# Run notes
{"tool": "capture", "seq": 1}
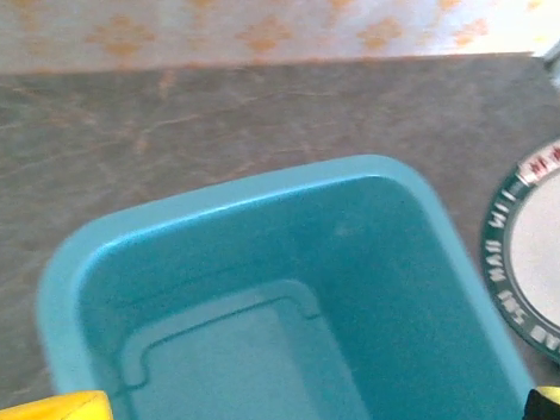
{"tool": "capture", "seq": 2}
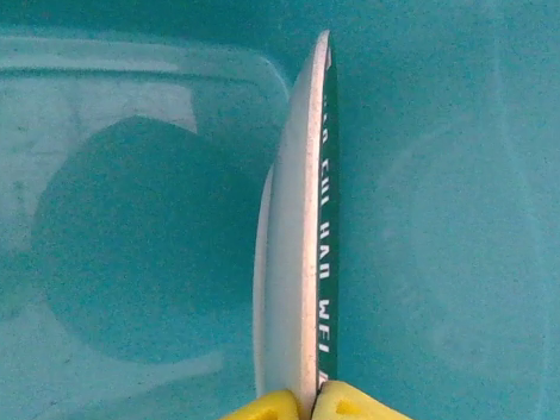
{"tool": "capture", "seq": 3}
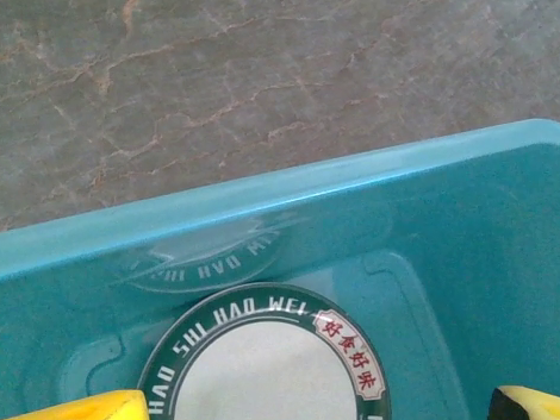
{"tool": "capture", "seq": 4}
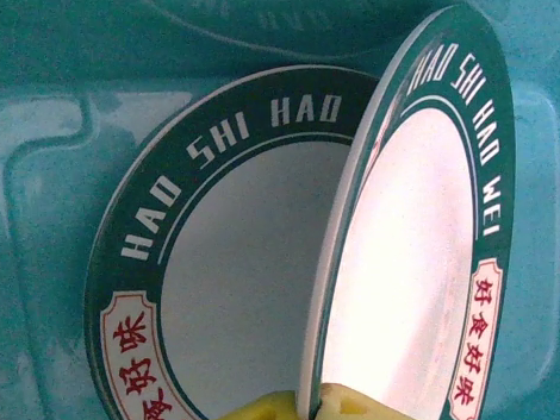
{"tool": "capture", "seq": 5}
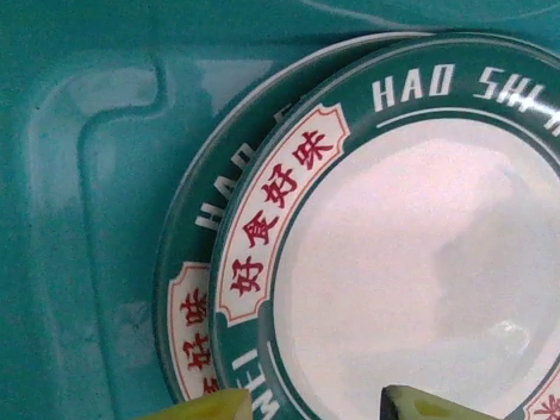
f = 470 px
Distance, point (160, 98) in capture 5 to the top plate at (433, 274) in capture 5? 11.4 cm
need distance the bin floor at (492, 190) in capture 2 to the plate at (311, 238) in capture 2 13.6 cm
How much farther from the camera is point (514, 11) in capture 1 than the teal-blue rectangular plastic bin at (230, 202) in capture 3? 40.6 cm
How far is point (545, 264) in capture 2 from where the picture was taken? 17.8 cm
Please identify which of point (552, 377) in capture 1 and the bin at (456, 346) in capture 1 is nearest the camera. The bin at (456, 346) in capture 1
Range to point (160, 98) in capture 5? 15.4 cm
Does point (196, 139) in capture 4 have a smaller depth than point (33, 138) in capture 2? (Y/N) Y
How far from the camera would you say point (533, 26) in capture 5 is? 15.9 cm
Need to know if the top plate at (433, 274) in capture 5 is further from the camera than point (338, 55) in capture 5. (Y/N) Y
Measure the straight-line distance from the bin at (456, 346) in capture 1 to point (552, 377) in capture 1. 27.2 cm
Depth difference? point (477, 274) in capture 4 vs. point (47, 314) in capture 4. 3.6 cm
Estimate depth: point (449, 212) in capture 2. 21.2 cm
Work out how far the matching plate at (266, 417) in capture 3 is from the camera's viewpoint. 31.7 cm
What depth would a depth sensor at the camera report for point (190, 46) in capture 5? 15.0 cm
